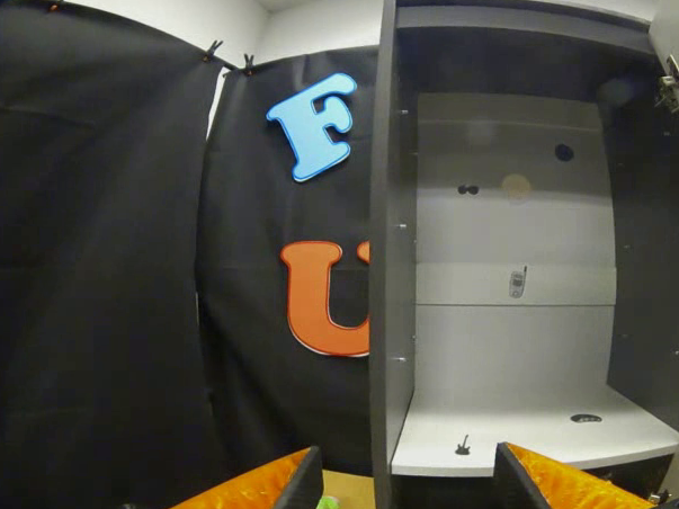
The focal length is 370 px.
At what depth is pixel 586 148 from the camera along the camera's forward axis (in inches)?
18.65

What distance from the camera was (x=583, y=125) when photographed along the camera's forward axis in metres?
0.477

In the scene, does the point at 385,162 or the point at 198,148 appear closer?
the point at 385,162

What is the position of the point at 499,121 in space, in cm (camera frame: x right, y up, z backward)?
(25.4, 26.6, -53.0)

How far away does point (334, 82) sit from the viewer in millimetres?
883

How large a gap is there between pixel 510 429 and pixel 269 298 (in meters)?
0.622

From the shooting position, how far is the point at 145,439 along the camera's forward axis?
68.9cm

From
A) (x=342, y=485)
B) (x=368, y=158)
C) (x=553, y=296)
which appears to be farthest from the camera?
(x=368, y=158)

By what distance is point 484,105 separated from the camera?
0.541m

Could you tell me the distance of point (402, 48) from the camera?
1.269 feet

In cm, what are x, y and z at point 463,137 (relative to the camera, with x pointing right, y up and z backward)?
(19.5, 22.6, -54.8)

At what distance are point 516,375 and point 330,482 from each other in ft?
1.692

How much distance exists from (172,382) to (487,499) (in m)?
0.751

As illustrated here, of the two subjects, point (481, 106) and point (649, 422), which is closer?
point (649, 422)

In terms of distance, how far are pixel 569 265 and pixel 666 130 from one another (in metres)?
0.281

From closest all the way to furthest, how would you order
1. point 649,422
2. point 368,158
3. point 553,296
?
point 649,422, point 553,296, point 368,158

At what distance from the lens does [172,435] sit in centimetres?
74.5

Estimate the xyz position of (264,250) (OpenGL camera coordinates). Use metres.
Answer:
(-0.183, 0.013, -0.857)

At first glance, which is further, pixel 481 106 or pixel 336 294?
pixel 336 294

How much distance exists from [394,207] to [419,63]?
0.966 feet

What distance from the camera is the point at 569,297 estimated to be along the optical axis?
0.461m

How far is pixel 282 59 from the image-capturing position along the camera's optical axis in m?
0.956

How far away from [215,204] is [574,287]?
832 mm
